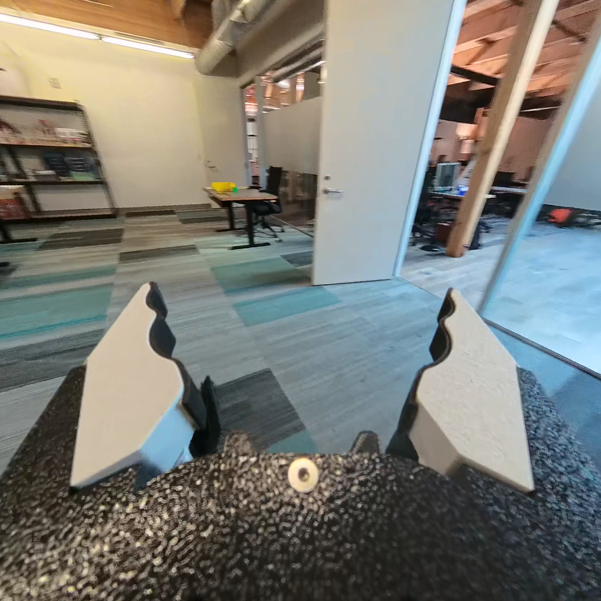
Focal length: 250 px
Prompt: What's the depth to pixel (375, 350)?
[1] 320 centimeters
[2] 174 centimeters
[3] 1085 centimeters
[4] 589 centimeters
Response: 2

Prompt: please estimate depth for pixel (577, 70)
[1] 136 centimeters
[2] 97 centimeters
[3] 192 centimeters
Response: 1

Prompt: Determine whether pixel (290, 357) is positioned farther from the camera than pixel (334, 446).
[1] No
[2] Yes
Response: 2

